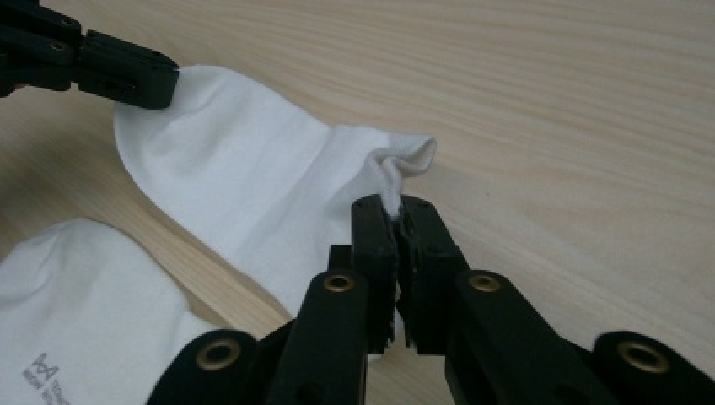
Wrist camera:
Query: Depth of the sock @ column 253, row 178 from the viewer?
Result: Roughly 18.7 cm from the viewpoint.
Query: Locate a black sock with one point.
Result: I can't tell, because I don't see any black sock.
